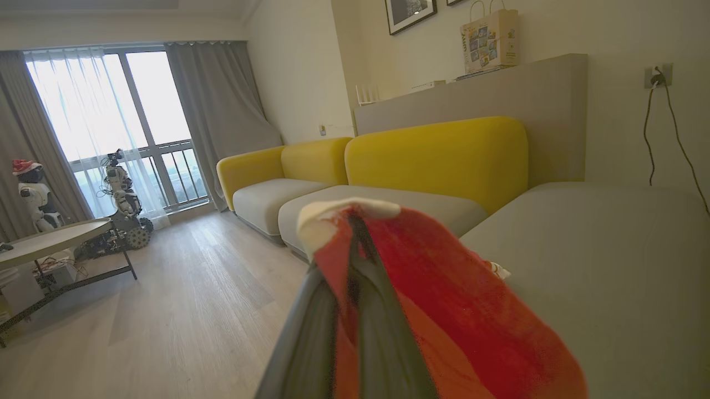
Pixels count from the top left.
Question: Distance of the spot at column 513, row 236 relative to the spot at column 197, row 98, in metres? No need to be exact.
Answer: Roughly 3.6 meters.

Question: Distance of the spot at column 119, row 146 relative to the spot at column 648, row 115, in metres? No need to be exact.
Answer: Roughly 4.3 meters.

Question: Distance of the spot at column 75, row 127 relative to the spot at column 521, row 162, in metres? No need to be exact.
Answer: Roughly 4.0 meters.

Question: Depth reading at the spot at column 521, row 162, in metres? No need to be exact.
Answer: Roughly 1.2 meters.

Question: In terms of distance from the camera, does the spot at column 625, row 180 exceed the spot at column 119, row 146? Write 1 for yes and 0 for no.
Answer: 0

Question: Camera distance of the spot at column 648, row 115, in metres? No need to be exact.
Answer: Roughly 1.1 meters.

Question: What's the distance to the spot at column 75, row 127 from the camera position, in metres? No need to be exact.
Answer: Roughly 2.7 meters.

